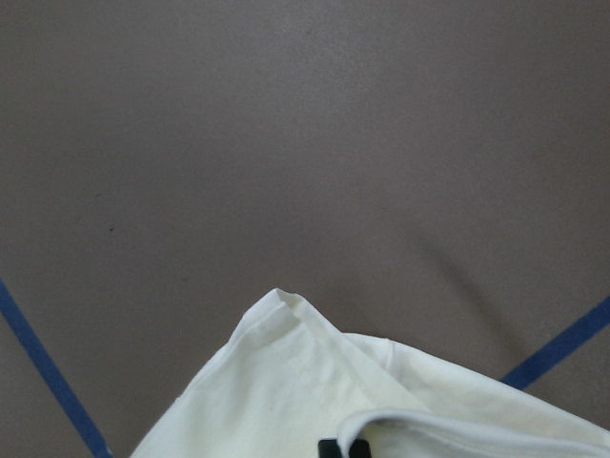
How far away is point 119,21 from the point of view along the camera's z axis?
0.841 feet

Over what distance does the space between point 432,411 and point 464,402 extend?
1.6 cm

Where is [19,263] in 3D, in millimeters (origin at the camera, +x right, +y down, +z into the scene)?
(-163, 21, 250)

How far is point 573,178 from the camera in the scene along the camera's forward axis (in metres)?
0.21

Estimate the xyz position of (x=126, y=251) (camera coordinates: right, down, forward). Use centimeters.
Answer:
(-9.9, 1.3, 24.3)

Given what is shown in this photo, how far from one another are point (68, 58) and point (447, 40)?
8.48 inches

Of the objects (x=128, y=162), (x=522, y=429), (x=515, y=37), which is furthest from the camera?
(x=128, y=162)

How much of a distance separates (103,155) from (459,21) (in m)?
0.21

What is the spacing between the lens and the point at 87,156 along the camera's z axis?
251 mm

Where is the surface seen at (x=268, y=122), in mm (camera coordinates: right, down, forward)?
(-20, -57, 238)

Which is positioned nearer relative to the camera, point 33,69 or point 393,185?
point 393,185

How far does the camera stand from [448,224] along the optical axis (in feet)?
0.72

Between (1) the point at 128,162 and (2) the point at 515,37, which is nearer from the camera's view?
(2) the point at 515,37

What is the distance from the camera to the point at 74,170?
0.25 metres

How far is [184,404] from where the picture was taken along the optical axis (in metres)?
0.23

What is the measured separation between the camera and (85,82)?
10.06 inches

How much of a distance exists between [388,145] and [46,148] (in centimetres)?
19.5

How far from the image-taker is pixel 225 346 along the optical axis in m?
0.23

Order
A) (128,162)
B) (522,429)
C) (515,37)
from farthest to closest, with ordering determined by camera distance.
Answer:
(128,162)
(515,37)
(522,429)

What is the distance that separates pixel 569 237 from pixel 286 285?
140mm

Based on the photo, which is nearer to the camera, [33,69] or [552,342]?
[552,342]

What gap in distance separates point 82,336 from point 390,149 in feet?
0.64

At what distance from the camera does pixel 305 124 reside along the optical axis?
0.772 feet
